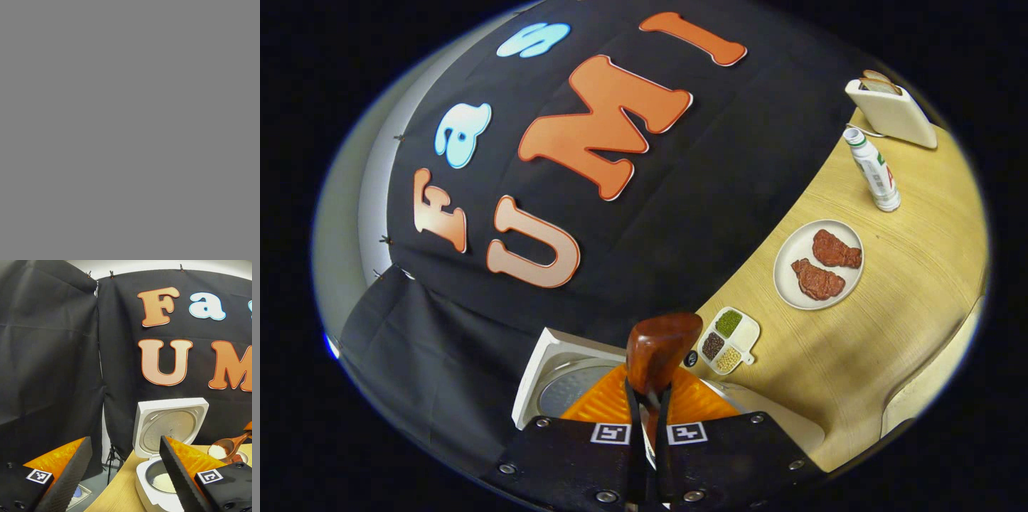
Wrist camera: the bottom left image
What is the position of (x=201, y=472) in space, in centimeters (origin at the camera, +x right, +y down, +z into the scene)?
(5.0, 6.6, 6.9)

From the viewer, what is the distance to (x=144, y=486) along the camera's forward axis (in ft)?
1.038

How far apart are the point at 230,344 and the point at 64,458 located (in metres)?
0.913

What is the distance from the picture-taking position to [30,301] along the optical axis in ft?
1.413

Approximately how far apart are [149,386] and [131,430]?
39.5 centimetres

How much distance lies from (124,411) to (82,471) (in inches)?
34.45

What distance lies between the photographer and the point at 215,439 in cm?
72.6

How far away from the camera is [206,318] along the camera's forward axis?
2.209ft

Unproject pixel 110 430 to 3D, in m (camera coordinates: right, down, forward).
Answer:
(-0.116, 0.381, 1.018)

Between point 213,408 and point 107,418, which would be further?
point 107,418

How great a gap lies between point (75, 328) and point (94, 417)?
2.044 ft

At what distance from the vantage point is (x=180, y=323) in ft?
2.450

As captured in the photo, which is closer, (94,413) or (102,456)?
(94,413)

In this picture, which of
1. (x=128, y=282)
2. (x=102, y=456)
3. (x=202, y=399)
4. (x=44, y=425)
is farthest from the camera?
(x=102, y=456)

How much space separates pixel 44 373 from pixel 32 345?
152 millimetres

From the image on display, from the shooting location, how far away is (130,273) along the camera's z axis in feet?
2.614

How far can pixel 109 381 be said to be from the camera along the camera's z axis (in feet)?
3.130

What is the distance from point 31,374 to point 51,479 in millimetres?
549

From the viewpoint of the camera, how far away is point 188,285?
0.667 meters

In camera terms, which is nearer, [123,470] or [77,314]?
[123,470]

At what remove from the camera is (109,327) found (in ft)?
2.984

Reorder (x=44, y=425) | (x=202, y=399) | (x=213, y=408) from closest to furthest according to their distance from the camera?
(x=202, y=399) < (x=44, y=425) < (x=213, y=408)

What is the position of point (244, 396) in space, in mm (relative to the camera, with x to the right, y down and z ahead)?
(708, 80, 633)
